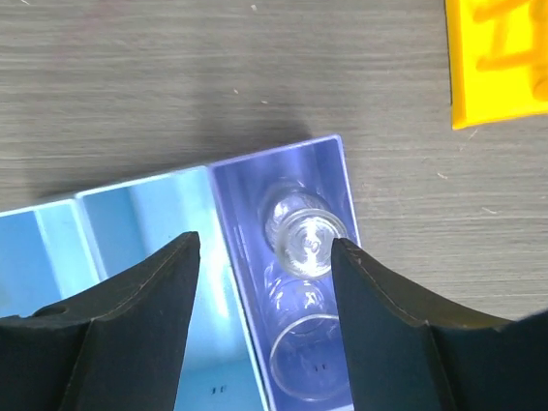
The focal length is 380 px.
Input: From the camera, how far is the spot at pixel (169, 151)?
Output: That's 10.8 in.
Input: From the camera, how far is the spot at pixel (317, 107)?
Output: That's 10.7 in.
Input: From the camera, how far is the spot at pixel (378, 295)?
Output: That's 3.5 in.
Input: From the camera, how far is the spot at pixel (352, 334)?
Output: That's 4.5 in.
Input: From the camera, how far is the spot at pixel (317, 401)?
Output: That's 9.3 in.
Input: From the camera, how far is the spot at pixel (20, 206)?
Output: That's 10.9 in.
